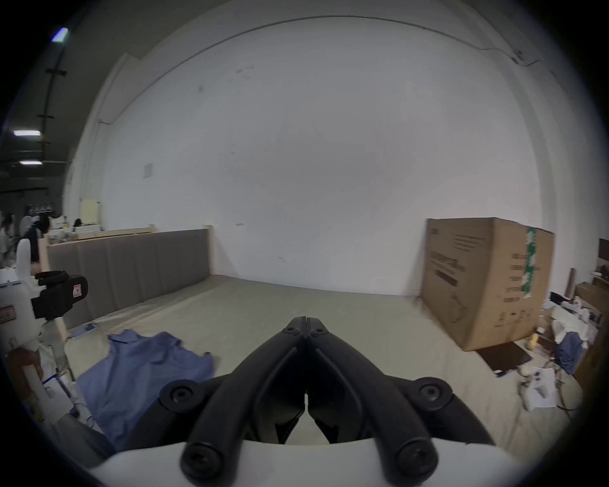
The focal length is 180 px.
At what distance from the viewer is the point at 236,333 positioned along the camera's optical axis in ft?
1.956

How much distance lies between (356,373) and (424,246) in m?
1.169

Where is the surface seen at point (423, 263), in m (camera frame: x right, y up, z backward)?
(0.758, -0.126, -0.979)

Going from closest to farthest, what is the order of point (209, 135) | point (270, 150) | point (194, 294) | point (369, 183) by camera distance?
1. point (194, 294)
2. point (369, 183)
3. point (270, 150)
4. point (209, 135)

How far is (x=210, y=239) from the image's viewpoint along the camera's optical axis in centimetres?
130.0

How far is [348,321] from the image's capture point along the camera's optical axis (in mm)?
723

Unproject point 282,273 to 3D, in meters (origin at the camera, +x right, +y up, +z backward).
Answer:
(-0.144, -0.198, -1.196)

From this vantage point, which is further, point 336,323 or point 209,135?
point 209,135

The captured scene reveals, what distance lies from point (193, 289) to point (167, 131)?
169.4cm

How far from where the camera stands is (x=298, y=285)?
1.179 metres

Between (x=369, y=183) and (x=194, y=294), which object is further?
(x=369, y=183)

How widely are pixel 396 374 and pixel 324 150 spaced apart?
3.866 ft

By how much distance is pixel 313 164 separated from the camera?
106.8 cm

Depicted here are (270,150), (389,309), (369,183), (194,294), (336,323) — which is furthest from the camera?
(270,150)

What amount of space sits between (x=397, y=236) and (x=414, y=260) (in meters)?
0.189

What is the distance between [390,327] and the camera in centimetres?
66.2

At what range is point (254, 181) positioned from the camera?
1170 millimetres

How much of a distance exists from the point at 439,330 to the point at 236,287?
113.9cm

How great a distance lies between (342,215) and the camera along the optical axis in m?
1.068

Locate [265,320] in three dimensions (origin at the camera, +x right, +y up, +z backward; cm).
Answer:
(-16.4, -32.5, -71.3)

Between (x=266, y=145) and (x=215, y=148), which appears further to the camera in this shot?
(x=215, y=148)

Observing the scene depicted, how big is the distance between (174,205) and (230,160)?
71.9 cm

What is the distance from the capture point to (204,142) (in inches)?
48.10
